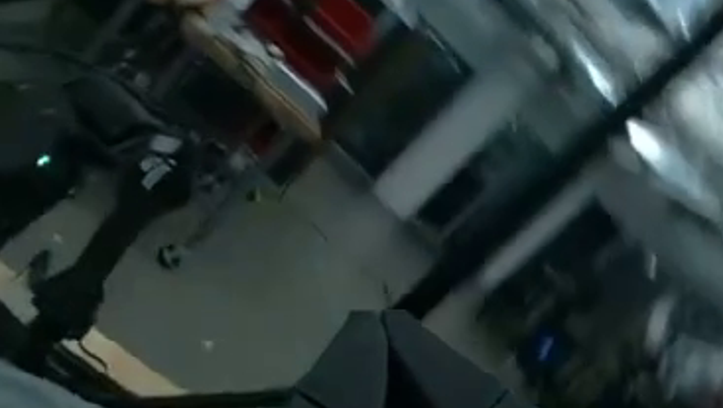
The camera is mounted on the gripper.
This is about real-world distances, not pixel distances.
How far is point column 456, row 209 to point column 422, row 371? 18.7 ft.
Point column 716, row 231 and point column 40, row 349: which is further from the camera? Point column 716, row 231.
Can you tell how far point column 422, row 371 is from the camera? 0.3 ft.
Estimate the distance that separates point column 552, row 314 and point column 574, row 241. 2.0 ft.
Is point column 456, row 209 in excess of 10 ft from the lens? Yes.
In the actual world, point column 548, row 103 is how far from point column 40, row 349? 16.4 ft.
Let me know the depth of point column 552, row 314. 16.7 ft.
